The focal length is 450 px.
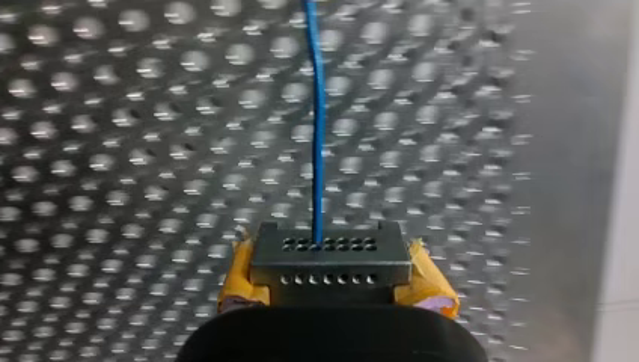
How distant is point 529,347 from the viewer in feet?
0.937

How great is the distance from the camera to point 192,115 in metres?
0.213

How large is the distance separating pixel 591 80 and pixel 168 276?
23.7 centimetres

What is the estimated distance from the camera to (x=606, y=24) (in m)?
0.197

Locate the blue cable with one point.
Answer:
[317,136]

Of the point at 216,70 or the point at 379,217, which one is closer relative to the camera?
the point at 216,70

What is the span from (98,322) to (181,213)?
96mm

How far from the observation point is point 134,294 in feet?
0.864

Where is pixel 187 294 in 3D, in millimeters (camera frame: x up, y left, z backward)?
(-59, 78, -264)

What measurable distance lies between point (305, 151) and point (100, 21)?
0.105 meters

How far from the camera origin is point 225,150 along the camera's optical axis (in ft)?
0.727

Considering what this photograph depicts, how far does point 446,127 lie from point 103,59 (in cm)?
15.9

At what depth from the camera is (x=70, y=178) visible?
228mm

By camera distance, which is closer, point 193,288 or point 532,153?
point 532,153

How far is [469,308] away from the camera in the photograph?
10.63 inches

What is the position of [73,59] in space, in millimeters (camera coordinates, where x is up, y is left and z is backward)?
(59, 109, -200)

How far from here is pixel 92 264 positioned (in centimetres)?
25.3
